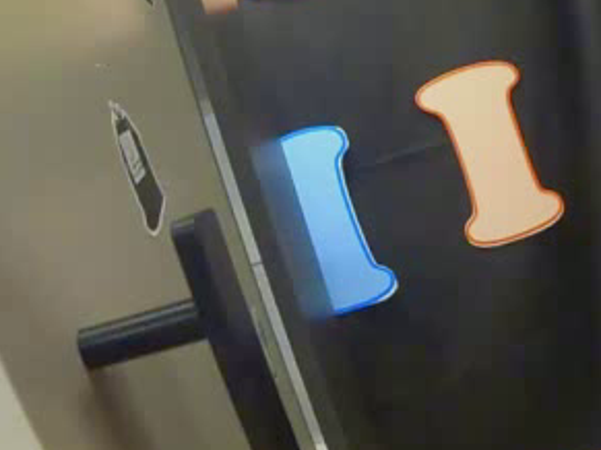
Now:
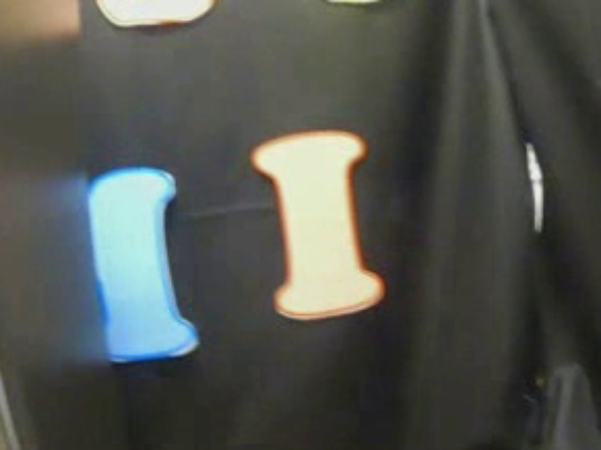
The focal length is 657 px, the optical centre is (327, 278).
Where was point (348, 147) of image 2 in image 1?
[502, 75]
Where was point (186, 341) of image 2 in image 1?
[388, 287]
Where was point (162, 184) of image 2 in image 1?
[335, 139]
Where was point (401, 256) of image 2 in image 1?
[573, 173]
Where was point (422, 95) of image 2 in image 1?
[558, 17]
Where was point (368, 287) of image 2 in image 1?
[551, 206]
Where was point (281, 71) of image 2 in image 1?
[419, 14]
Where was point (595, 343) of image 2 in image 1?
out of view
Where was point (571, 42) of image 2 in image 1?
out of view
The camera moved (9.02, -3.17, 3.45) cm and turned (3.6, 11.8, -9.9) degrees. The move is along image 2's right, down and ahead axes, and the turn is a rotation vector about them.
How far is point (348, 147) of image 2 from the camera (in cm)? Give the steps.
In image 1: (502, 75)
Lens distortion: too large to triangulate
Estimated depth ≈ 96.7 cm
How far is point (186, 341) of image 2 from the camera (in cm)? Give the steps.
In image 1: (388, 287)
Lens distortion: too large to triangulate
Estimated depth ≈ 91.2 cm
